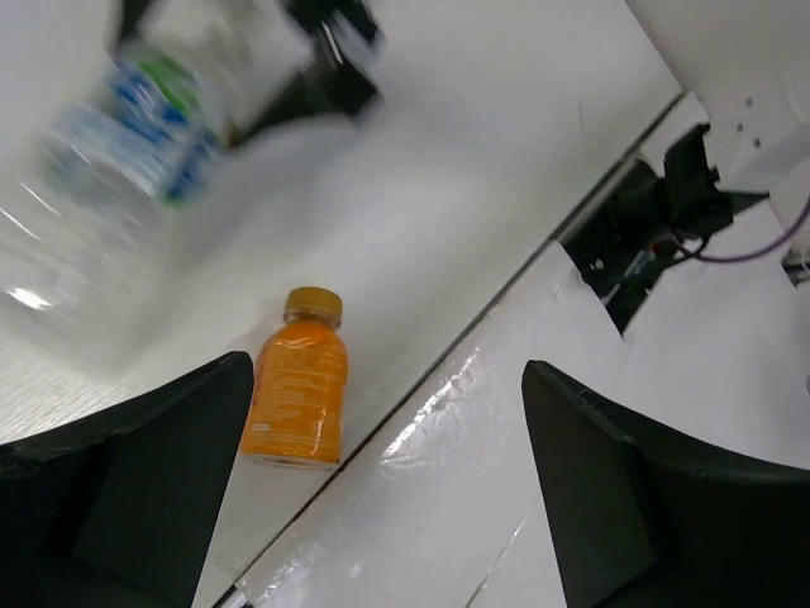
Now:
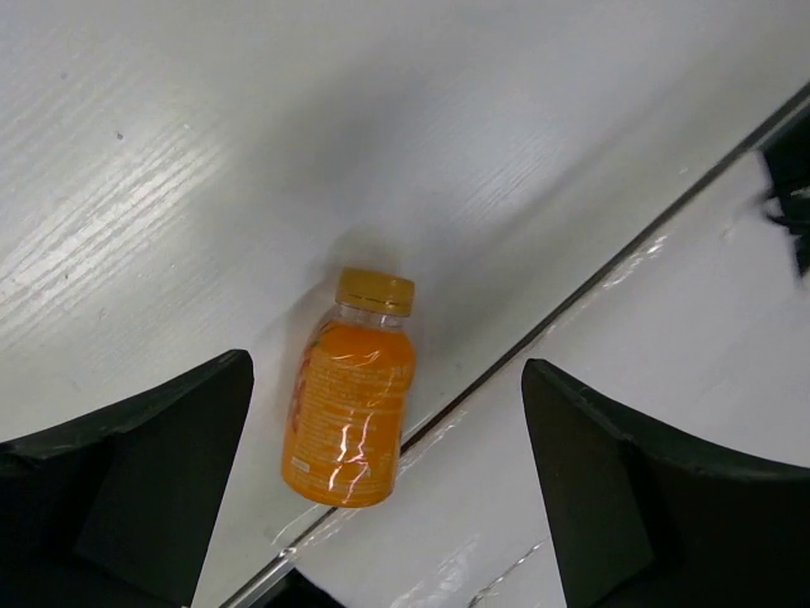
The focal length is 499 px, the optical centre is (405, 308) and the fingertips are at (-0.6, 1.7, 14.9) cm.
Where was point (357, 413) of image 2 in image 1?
[308, 375]
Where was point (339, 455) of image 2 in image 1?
[295, 410]
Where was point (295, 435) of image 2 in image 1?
[255, 406]
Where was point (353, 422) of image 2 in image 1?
[305, 382]
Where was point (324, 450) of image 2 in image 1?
[282, 407]
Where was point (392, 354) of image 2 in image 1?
[331, 338]
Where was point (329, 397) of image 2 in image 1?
[284, 366]
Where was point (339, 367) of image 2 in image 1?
[290, 348]
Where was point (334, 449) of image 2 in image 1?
[291, 405]
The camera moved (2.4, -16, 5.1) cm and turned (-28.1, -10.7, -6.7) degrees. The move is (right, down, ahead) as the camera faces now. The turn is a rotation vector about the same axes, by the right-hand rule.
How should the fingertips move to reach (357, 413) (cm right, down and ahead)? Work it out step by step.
Same point in image 1: (308, 375)
Lens distortion: small
Without the rotation = (308, 375) rotated by (28.1, 10.7, 6.7) degrees = (409, 116)
Disparity in y = 116 - 413 = -297 px
Pixels from centre = 116 - 308 = -192 px
Depth = (focal length × move down - pixels from centre × move ahead) / disparity = (499 × (-16) - (-192) × 5.1) / (-297) = (-7984 - (-979.2)) / (-297) = -7004.8 / (-297) = 23.6 cm
Right of the camera = (x - centre x) × depth / focal length = (357 - 405) × 23.6 / 499 = -2.3 cm
Down from the camera = (y - centre y) × depth / focal length = (413 - 308) × 23.6 / 499 = 5.0 cm
Offset = (right, down, depth) - fingertips = (-2.3, 5.0, 23.6) - (-0.6, 1.7, 14.9) = (-1.7, 3.3, 8.7) cm
Would closing now pinch that exact spot? no
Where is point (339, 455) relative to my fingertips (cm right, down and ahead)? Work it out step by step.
Same point in image 1: (295, 410)
Lens distortion: small
Without the rotation = (295, 410) rotated by (28.1, 10.7, 6.7) degrees = (393, 152)
Disparity in y = 152 - 455 = -303 px
Pixels from centre = 152 - 308 = -156 px
Depth = (focal length × move down - pixels from centre × move ahead) / disparity = (499 × (-16) - (-156) × 5.1) / (-303) = (-7984 - (-795.6)) / (-303) = -7188.4 / (-303) = 23.7 cm
Right of the camera = (x - centre x) × depth / focal length = (339 - 405) × 23.7 / 499 = -3.1 cm
Down from the camera = (y - centre y) × depth / focal length = (455 - 308) × 23.7 / 499 = 7.0 cm
Offset = (right, down, depth) - fingertips = (-3.1, 7.0, 23.7) - (-0.6, 1.7, 14.9) = (-2.5, 5.3, 8.8) cm
Would closing now pinch that exact spot? no
